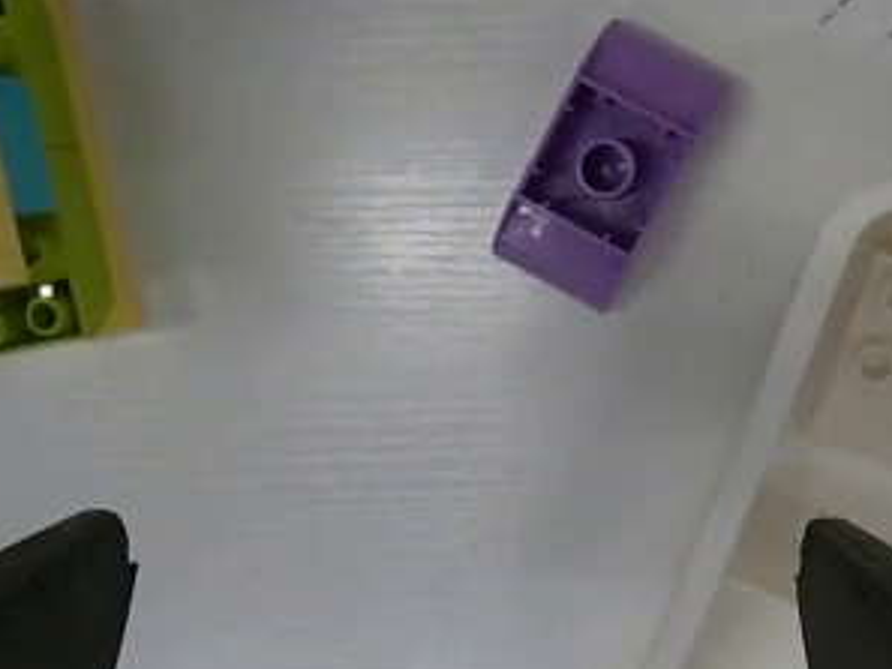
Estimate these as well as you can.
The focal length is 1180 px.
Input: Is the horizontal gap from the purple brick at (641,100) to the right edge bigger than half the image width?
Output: no
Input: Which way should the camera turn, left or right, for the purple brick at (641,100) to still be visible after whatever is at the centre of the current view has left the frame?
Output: right
